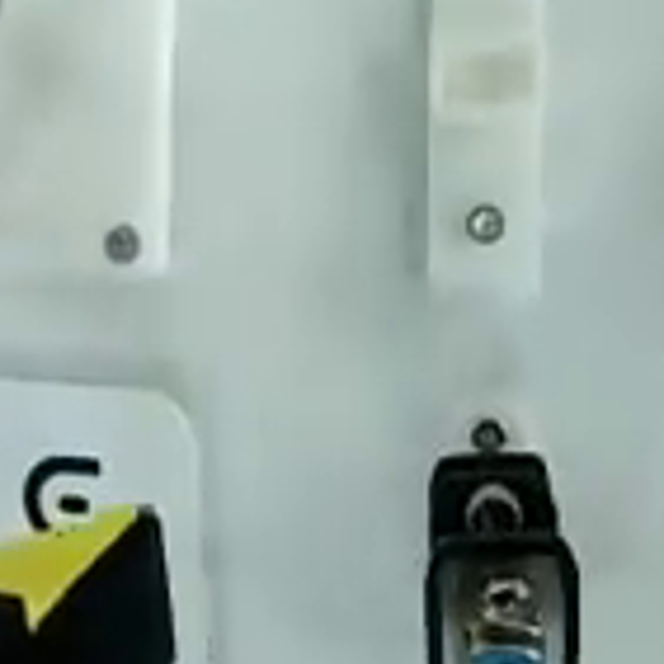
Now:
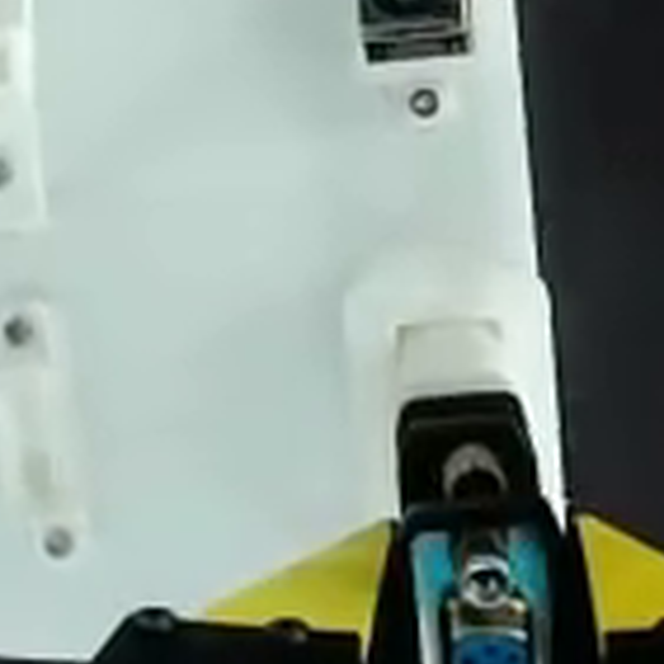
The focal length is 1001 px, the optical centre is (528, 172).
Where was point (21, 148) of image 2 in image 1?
[514, 190]
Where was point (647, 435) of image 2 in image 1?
out of view
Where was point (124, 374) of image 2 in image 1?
[620, 491]
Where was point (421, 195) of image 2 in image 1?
out of view
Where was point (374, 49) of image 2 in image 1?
out of view
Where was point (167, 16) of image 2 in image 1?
out of view
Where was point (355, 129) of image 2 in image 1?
out of view
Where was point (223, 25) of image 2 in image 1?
out of view
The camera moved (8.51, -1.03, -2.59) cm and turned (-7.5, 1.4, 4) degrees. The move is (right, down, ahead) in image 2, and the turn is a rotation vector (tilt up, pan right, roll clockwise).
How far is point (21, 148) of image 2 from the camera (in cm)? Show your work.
Match in image 1: (514, 190)
Lens distortion: too large to triangulate
Estimated depth ≈ 16.2 cm
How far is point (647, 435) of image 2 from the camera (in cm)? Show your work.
Match in image 1: out of view, so can't triangulate
Estimated depth ≈ 18.3 cm
